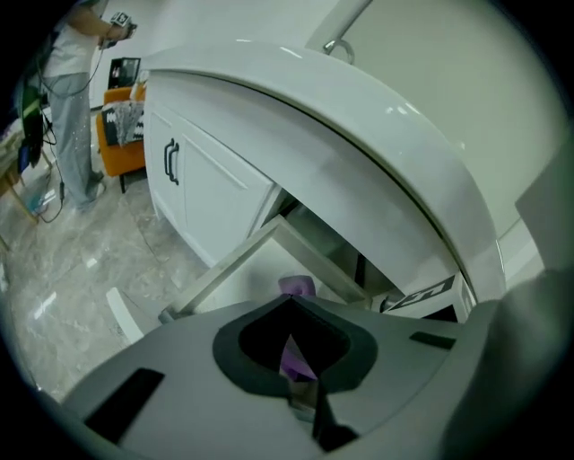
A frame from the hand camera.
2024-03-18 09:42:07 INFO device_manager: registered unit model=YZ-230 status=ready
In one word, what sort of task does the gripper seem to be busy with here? Storing
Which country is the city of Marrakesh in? Morocco
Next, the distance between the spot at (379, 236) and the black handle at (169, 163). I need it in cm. About 45.4 cm
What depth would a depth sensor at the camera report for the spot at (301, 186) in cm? About 16.1 cm
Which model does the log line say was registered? YZ-230
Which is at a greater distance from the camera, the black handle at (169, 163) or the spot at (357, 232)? The black handle at (169, 163)
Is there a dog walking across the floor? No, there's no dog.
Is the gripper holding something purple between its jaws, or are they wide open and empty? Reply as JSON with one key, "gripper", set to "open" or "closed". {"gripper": "closed"}
